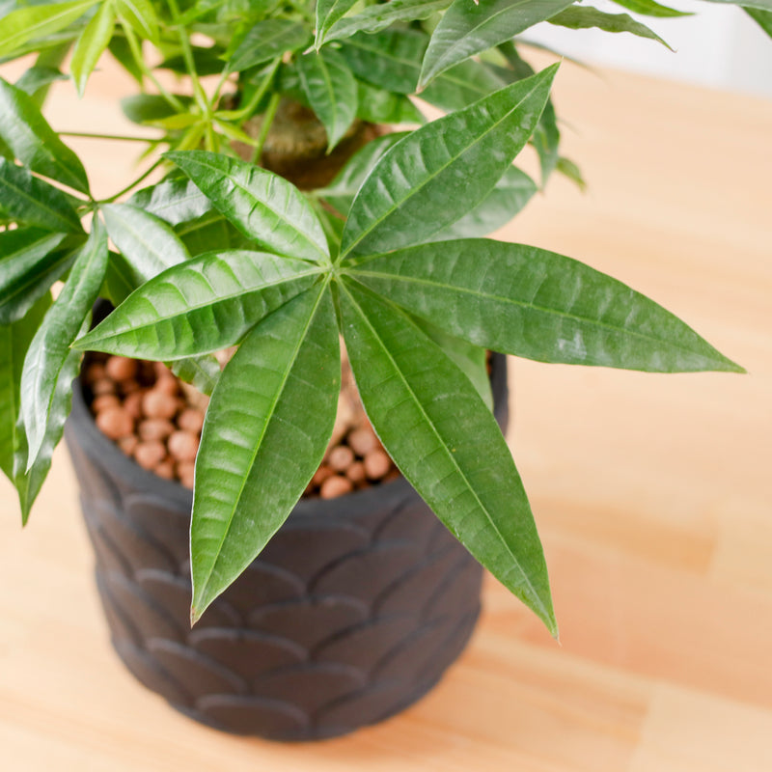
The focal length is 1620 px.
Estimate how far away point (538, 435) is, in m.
0.75
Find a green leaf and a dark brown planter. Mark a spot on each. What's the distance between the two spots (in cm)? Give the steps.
Green leaf: pixel (537, 308), depth ≈ 41.5 cm
Dark brown planter: pixel (289, 603), depth ≈ 55.5 cm
Difference across the image ≈ 11.9 cm
Depth difference = 55.5 − 41.5 = 14.0 cm
Total distance = √(difference across the image² + depth difference²) = √(11.9² + 14.0²) = 18.4 cm
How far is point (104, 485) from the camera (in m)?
0.55
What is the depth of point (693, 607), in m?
0.69
